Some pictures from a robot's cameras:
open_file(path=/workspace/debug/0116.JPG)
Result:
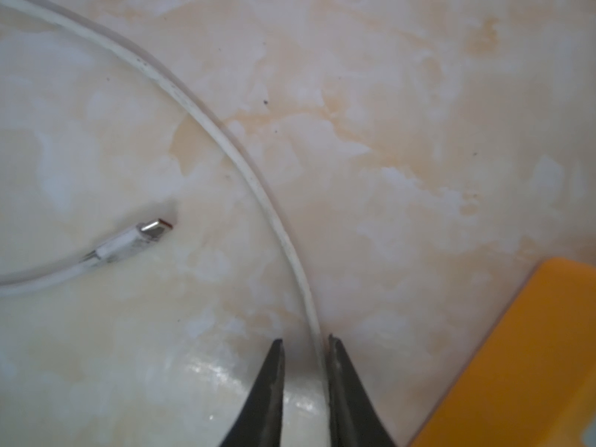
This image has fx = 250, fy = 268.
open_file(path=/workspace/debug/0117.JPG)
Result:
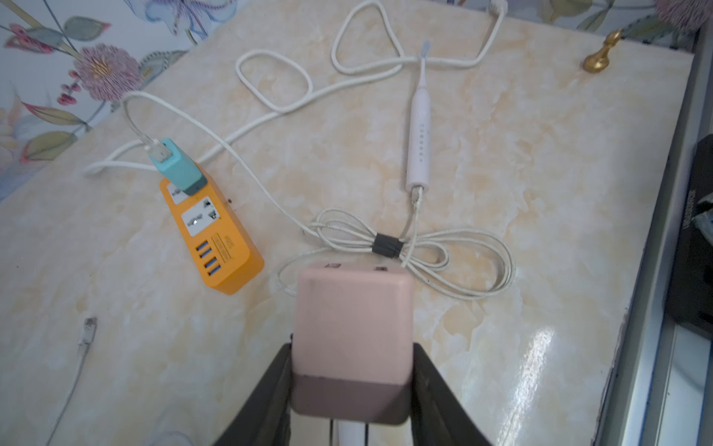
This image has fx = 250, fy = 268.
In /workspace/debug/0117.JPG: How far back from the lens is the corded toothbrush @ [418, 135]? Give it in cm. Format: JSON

{"estimate_cm": 28.5}

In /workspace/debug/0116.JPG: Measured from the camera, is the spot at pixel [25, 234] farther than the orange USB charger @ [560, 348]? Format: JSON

{"estimate": true}

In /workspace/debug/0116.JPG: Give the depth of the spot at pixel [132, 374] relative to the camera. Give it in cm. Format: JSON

{"estimate_cm": 9.9}

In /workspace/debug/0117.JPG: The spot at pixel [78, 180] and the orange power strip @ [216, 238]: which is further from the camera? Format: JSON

{"estimate": "spot at pixel [78, 180]"}

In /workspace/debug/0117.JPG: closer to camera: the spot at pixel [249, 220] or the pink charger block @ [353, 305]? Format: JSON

{"estimate": "pink charger block @ [353, 305]"}

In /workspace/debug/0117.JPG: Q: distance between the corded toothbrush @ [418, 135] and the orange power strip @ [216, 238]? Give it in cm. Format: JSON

{"estimate_cm": 24.0}

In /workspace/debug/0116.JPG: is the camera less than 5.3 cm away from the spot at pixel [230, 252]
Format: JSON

{"estimate": false}

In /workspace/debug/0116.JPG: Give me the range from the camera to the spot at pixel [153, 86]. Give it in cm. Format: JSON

{"estimate_cm": 9.0}

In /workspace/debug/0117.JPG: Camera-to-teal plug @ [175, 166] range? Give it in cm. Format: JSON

{"estimate_cm": 24.8}

